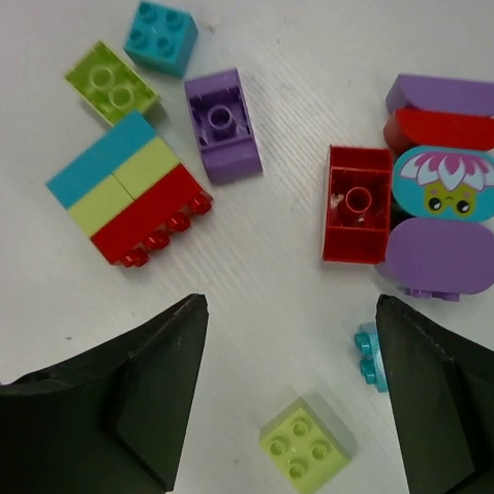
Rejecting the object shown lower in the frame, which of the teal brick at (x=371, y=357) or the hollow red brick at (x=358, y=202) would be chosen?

The hollow red brick

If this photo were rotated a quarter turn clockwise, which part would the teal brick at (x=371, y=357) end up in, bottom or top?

Bottom

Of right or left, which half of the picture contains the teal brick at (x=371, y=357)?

Right

